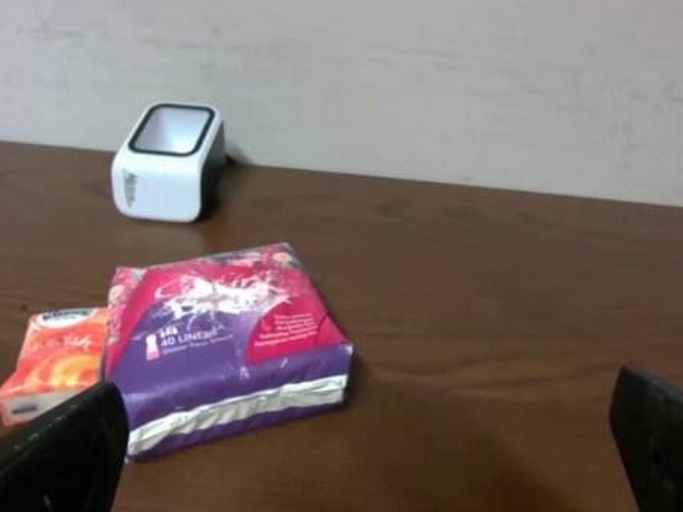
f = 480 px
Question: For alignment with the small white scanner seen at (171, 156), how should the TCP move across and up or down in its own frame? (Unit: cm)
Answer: Go 18.4cm to the left and 4.5cm down.

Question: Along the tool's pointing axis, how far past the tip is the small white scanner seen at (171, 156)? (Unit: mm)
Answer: It's 382mm.

